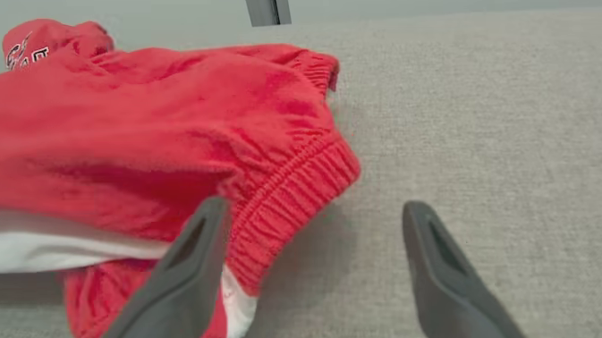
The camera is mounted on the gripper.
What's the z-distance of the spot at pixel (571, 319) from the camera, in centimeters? 13.3cm
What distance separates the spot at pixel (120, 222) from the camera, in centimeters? 14.8cm
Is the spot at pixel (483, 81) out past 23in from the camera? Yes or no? no
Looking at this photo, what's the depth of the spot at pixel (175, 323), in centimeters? 7.5cm
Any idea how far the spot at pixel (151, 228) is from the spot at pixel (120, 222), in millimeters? 10mm
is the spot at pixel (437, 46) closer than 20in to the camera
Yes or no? yes
